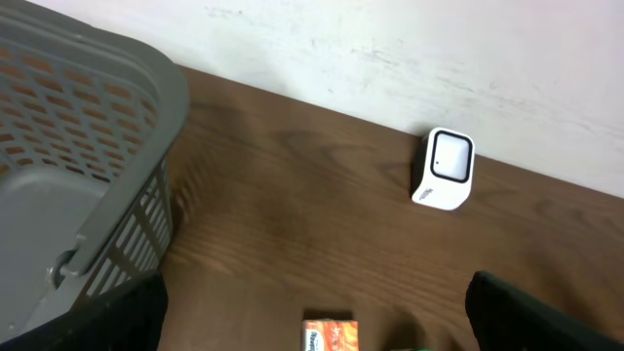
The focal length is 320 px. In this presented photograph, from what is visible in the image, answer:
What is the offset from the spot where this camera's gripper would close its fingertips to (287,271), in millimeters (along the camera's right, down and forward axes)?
(-39, 106, 368)

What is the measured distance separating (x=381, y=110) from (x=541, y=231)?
1.259 ft

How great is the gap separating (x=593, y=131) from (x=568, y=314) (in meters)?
0.323

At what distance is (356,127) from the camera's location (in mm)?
630

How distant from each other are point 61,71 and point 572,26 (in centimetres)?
60.0

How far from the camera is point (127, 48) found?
0.824 feet

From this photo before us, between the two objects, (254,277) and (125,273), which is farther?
(254,277)

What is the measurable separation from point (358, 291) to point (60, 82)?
0.435 meters

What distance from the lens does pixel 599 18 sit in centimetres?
41.0

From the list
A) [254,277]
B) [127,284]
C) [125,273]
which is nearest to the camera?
[127,284]

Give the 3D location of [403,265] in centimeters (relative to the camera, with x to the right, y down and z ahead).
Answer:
(14.2, 14.4, 50.7)

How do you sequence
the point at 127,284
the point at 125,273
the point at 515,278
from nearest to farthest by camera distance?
the point at 127,284, the point at 125,273, the point at 515,278

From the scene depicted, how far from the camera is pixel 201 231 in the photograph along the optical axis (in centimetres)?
46.5

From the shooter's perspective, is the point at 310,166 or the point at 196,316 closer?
the point at 196,316

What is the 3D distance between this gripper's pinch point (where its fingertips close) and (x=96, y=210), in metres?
0.164

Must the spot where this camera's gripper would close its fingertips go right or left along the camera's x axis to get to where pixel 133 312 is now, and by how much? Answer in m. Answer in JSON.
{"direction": "left", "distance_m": 0.046}

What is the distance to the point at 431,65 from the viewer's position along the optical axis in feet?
1.690

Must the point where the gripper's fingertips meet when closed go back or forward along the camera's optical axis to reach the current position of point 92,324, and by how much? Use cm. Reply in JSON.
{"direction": "back", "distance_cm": 2.8}

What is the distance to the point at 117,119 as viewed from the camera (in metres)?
0.323

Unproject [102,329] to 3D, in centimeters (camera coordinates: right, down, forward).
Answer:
(-4.7, 3.4, 7.0)

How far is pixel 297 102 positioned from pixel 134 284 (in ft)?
1.877

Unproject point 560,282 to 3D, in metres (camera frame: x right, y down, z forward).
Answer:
(0.434, 0.188, 0.553)

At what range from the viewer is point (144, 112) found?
11.50 inches

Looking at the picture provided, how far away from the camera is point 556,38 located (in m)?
0.439

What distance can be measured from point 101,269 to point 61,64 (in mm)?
180

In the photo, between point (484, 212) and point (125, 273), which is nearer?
point (125, 273)

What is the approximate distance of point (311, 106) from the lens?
63.1 cm
